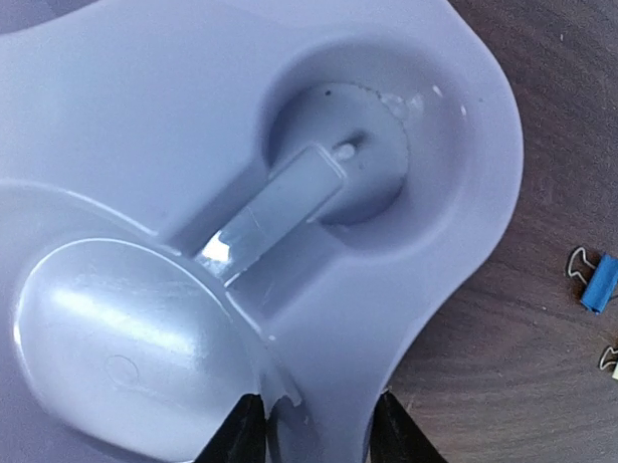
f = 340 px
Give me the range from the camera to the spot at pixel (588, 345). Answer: 12.6 centimetres
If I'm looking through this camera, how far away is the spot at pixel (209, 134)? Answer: 4.6 centimetres
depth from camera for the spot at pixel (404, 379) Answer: 11.4 centimetres
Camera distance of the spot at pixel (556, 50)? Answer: 9.9 centimetres
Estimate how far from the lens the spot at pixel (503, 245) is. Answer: 10.9 centimetres
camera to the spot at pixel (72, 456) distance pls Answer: 8.8 centimetres
